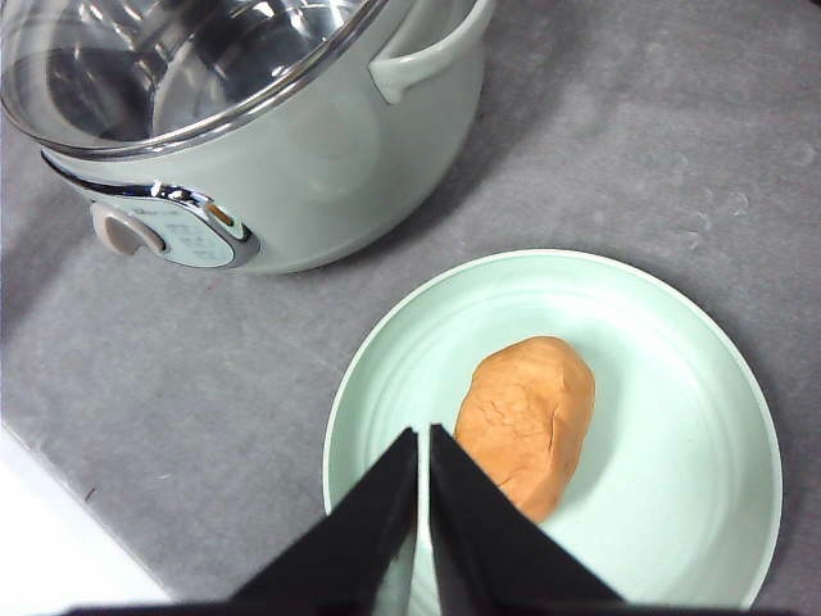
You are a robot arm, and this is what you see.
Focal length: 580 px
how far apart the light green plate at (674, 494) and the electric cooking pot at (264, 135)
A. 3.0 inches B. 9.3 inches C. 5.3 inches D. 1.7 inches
B
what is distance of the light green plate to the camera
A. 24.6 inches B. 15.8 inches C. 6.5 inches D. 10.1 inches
D
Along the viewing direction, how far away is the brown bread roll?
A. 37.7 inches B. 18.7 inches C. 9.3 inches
C
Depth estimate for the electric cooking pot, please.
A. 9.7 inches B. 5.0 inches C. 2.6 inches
A
